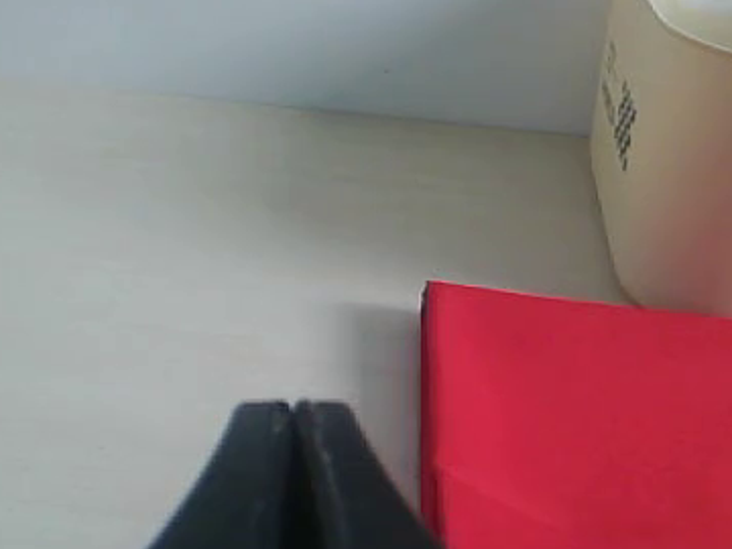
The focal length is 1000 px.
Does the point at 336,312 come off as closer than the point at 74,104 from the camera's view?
Yes

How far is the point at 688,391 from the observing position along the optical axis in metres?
0.445

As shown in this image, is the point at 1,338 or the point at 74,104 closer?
the point at 1,338

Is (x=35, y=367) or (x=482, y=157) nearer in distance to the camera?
(x=35, y=367)

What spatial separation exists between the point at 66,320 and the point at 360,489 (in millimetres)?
394

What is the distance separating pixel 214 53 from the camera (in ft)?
2.210

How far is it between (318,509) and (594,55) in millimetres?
604

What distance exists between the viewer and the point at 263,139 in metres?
0.648

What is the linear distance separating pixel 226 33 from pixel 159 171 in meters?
0.127

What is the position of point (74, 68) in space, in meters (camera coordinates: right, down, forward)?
(-0.205, -0.145, 0.685)

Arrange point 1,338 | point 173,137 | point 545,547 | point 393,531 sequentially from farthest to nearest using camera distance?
point 173,137
point 1,338
point 545,547
point 393,531

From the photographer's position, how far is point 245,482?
9.5cm

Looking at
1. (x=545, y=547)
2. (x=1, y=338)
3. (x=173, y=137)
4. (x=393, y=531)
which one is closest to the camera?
(x=393, y=531)

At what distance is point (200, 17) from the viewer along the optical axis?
661 millimetres

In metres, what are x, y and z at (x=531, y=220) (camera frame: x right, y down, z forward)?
(0.096, -0.032, 0.588)

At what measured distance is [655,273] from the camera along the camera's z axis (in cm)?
50.2

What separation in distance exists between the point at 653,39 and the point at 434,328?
0.175 m

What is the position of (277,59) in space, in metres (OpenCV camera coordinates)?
(-0.060, -0.147, 0.673)

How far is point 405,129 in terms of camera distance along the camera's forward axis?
2.225ft

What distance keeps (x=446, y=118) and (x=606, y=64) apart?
12.3cm

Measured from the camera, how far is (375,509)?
0.092 meters

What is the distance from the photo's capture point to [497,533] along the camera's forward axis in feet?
1.199

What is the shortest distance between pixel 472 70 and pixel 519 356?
279 millimetres
